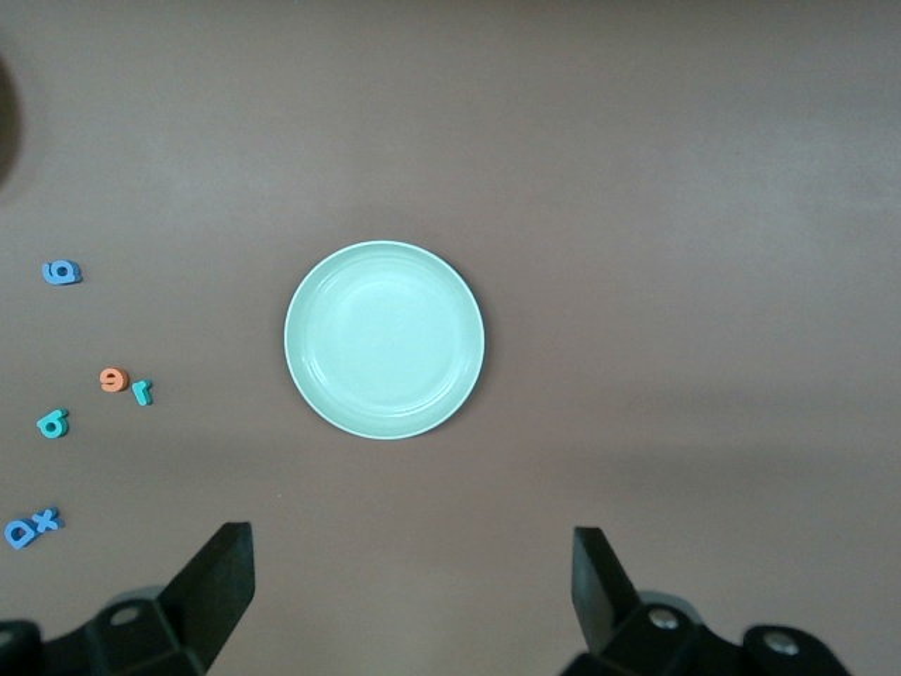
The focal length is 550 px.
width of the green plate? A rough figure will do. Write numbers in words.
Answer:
Twenty centimetres
